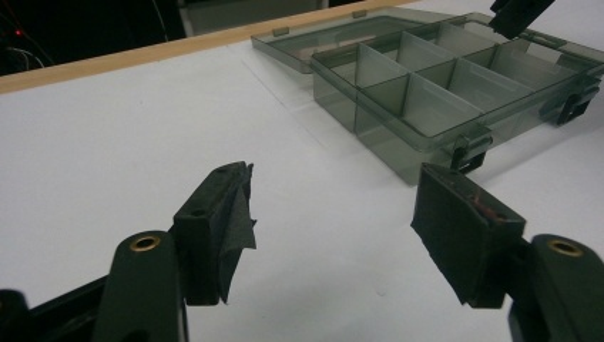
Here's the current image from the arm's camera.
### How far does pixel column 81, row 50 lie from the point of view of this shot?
136.5 centimeters.

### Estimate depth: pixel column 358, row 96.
20.8 centimeters.

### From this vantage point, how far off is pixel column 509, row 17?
23.9 centimeters.

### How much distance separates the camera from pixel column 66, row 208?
19.3 centimeters.

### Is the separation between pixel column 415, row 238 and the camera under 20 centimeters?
Yes.

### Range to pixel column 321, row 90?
25.6 centimeters.

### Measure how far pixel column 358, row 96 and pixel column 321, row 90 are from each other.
5.5 centimeters.

